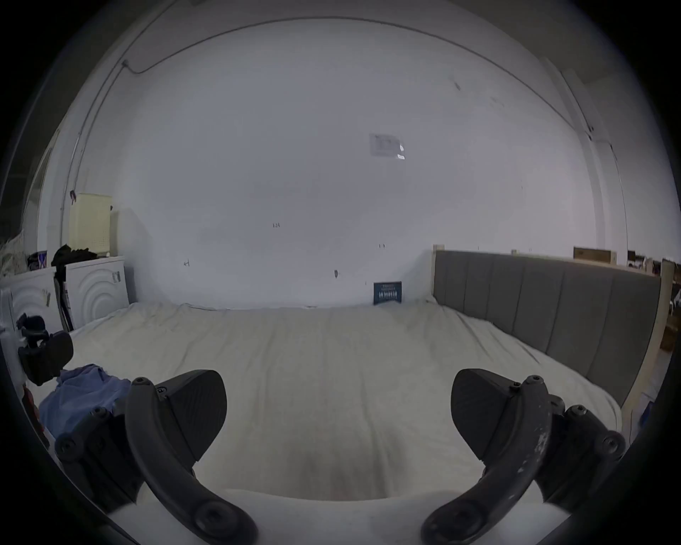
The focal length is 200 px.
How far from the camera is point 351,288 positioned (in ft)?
3.89

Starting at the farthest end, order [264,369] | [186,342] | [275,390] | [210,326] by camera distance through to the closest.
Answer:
[210,326]
[186,342]
[264,369]
[275,390]

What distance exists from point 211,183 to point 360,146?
0.97m

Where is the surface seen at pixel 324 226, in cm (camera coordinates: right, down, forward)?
(-9.4, -26.9, 113.3)

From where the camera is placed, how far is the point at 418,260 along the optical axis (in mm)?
1205

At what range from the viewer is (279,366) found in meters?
0.50

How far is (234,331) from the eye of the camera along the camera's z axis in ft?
2.33

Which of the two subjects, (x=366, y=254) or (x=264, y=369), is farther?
(x=366, y=254)

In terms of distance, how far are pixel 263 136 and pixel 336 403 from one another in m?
1.40

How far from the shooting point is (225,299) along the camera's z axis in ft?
3.69

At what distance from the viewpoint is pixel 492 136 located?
44.63 inches

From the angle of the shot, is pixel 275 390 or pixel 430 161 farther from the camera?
pixel 430 161

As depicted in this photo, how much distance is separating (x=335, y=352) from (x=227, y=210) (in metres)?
1.04

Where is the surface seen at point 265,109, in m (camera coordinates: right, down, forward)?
(-0.498, -1.089, 0.990)

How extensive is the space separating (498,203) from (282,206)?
5.236ft

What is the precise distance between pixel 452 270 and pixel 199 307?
1.42m

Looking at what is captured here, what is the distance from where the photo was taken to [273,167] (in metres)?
1.06

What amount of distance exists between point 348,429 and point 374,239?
101.2 cm

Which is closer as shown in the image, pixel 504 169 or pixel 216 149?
pixel 216 149

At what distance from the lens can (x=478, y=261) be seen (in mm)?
717

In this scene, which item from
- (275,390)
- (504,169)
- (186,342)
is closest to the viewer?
(275,390)

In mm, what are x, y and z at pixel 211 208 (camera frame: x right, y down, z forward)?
(-811, -407, 1054)

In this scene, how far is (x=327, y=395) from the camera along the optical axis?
1.304 ft
